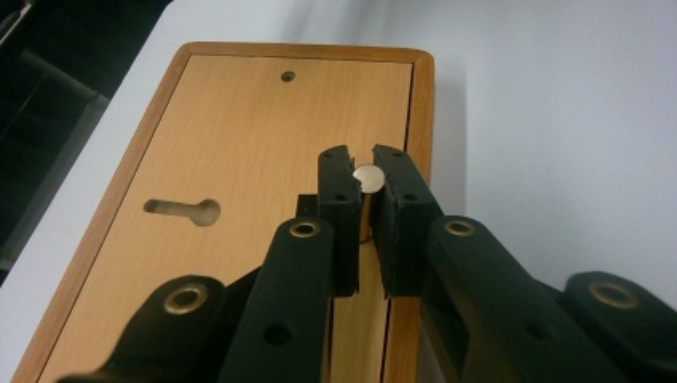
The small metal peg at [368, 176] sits 97 millimetres from the camera.
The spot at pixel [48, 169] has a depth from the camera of 1473 millimetres.
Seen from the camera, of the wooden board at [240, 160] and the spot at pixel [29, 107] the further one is the spot at pixel [29, 107].
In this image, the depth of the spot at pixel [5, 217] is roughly 1372 millimetres.
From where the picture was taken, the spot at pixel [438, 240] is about 73 millimetres away.
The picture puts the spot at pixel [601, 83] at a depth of 126 millimetres.
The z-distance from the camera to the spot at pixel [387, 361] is 94 millimetres.
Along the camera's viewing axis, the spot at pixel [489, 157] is 136 millimetres out.
